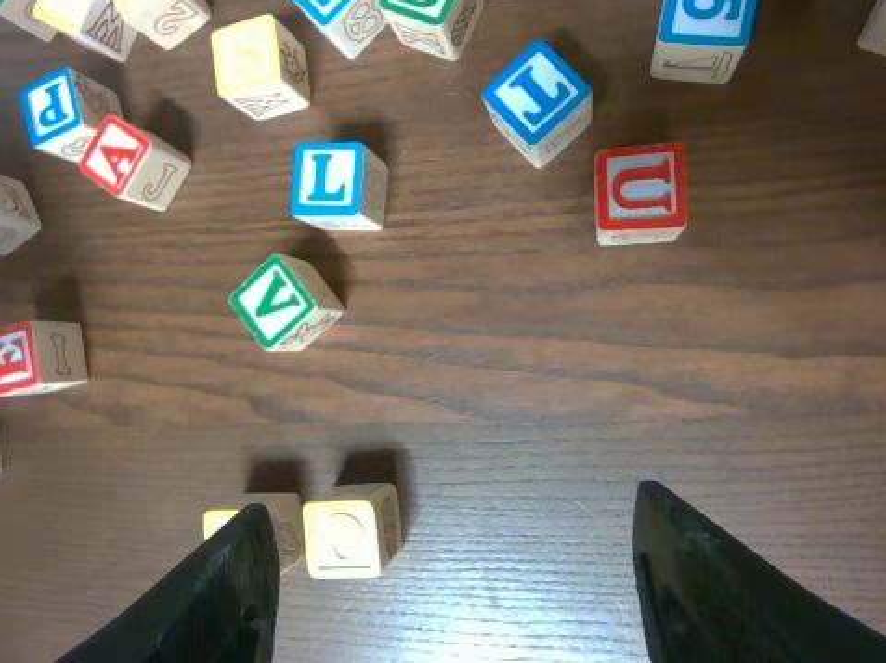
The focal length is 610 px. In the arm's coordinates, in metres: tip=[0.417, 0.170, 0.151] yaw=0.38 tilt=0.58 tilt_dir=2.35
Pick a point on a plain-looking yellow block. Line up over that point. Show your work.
Plain-looking yellow block: at (351, 520)
Going straight down, the gripper lands at: (533, 447)
Error right in the image ≈ -0.066 m
Error up in the image ≈ -0.026 m
Image right, in the arm's axes = (cos(yaw), sin(yaw)) = (cos(0.38), sin(0.38)) = (0.929, 0.371)
Image up, in the arm's axes = (-sin(yaw), cos(yaw)) = (-0.371, 0.929)
Move = error right × image right + error up × image up = -0.066 × (0.929, 0.371) + (-0.026) × (-0.371, 0.929) = (-0.052, -0.049) m
New position = tip + move = (0.417, 0.170) + (-0.052, -0.049) = (0.365, 0.121) m
Length of the move = √((-0.052)² + (-0.049)²) = 0.071 m
Already lined up (within 0.02 m)? 0.071 ≥ 0.02, so no
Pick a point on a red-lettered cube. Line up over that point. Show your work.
Red-lettered cube: at (38, 348)
Going straight down, the gripper lands at: (533, 447)
Error right in the image ≈ -0.223 m
Error up in the image ≈ 0.042 m
Image right, in the arm's axes = (cos(yaw), sin(yaw)) = (cos(0.38), sin(0.38)) = (0.929, 0.371)
Image up, in the arm's axes = (-sin(yaw), cos(yaw)) = (-0.371, 0.929)
Move = error right × image right + error up × image up = -0.223 × (0.929, 0.371) + 0.042 × (-0.371, 0.929) = (-0.223, -0.044) m
New position = tip + move = (0.417, 0.170) + (-0.223, -0.044) = (0.194, 0.126) m
Length of the move = √((-0.223)² + (-0.044)²) = 0.227 m
Already lined up (within 0.02 m)? 0.227 ≥ 0.02, so no
